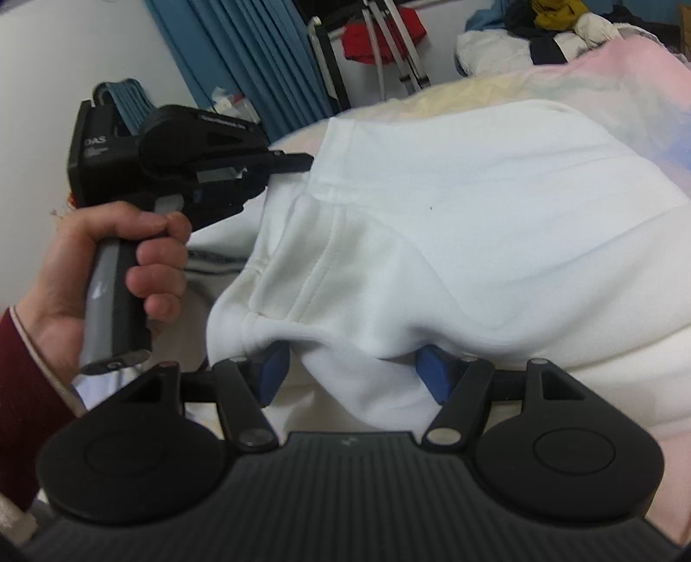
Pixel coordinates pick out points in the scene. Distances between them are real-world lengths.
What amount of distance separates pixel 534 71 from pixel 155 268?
2.122 feet

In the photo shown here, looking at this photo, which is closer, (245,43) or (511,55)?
(511,55)

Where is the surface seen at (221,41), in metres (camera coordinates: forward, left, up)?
(1.516, 0.817, 1.442)

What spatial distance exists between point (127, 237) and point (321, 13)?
6.338 ft

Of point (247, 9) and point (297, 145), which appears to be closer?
point (297, 145)

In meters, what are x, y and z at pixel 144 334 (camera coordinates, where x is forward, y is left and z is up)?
(0.161, 0.124, -0.038)

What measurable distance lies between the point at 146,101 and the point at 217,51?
561mm

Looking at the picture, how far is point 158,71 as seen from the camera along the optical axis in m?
1.53

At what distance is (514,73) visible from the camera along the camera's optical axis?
18.36 inches

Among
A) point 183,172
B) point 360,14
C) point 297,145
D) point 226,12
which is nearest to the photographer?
point 183,172

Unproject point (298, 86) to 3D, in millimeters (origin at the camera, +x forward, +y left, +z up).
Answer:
(1647, 315, 1082)

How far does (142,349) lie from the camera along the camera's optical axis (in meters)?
0.16

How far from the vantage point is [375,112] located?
57.4 centimetres

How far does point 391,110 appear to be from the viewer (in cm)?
55.4

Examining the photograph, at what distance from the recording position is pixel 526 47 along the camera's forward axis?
32.44 inches

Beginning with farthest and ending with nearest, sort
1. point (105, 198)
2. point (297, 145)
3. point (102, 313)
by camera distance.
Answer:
1. point (297, 145)
2. point (105, 198)
3. point (102, 313)

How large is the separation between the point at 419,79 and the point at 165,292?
1.42 m

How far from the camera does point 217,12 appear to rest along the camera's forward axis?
4.437ft

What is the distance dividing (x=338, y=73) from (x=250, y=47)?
0.87 m

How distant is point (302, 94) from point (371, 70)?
45.0 centimetres

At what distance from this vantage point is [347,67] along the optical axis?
1504 mm

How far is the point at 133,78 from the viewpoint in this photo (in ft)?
4.49
